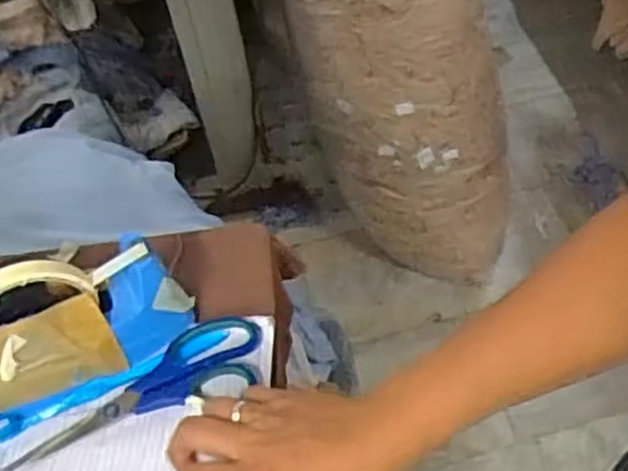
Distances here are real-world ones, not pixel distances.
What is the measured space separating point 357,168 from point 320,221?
0.342 metres

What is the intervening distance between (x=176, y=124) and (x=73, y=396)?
4.587ft

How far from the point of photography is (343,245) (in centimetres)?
175.7

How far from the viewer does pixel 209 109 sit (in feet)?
5.622

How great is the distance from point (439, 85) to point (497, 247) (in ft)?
1.485

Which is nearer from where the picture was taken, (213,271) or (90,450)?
(90,450)

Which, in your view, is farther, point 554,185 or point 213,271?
point 554,185

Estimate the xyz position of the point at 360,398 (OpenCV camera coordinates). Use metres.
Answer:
(0.029, 0.097, 0.450)

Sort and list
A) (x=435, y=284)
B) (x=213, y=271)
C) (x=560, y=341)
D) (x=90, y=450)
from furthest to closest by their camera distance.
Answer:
(x=435, y=284)
(x=213, y=271)
(x=90, y=450)
(x=560, y=341)

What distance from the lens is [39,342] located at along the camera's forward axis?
0.529 metres

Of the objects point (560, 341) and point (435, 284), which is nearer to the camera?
point (560, 341)

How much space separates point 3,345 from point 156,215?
1.290 feet

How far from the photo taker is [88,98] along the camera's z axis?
6.002 ft

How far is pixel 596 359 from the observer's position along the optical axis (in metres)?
0.410

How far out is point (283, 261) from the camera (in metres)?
0.694

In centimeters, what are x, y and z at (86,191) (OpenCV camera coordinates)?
(-25.3, -4.9, 88.1)

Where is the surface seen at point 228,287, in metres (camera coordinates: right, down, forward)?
(-0.070, 0.043, 0.649)

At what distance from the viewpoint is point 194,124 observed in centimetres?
189.7

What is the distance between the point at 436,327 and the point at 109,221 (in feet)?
2.922

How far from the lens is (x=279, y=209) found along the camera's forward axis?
1.811 meters

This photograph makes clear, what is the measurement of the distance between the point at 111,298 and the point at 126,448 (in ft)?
0.348

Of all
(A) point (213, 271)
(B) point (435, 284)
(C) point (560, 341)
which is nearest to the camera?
(C) point (560, 341)

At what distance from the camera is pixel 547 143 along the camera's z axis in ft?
6.252
